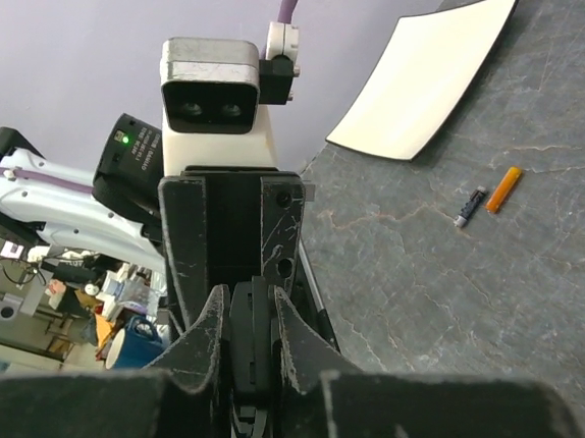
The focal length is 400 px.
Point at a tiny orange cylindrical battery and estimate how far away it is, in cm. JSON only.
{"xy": [514, 173], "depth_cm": 34.9}
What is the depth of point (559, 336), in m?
0.276
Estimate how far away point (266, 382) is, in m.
0.100
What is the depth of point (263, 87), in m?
0.183
